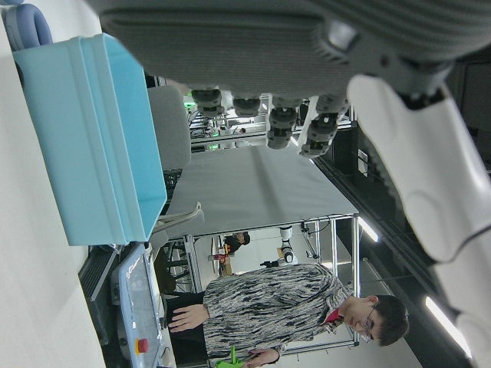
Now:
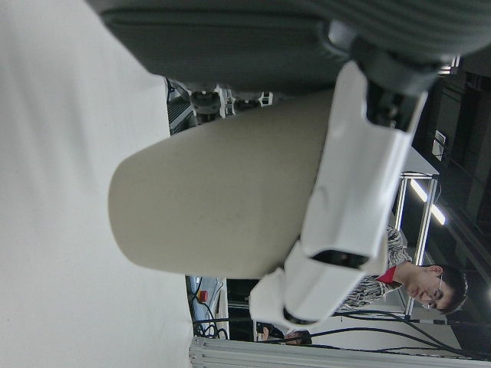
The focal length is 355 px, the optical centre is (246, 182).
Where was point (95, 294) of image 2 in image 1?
out of view
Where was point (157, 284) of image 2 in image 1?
out of view
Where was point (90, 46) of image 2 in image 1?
out of view
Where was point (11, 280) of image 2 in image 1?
out of view
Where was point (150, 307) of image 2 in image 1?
out of view
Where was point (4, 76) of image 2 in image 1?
out of view
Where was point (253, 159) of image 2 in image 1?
out of view
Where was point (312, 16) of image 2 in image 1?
on the gripper
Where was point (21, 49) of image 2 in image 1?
out of view
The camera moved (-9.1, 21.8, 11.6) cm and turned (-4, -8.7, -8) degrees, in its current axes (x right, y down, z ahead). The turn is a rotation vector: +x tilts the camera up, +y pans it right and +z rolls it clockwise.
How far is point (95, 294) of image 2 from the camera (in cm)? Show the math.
In image 1: out of view, so can't triangulate
Depth: about 34.9 cm
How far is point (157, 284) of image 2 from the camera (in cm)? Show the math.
In image 1: out of view, so can't triangulate
Depth: about 51.3 cm
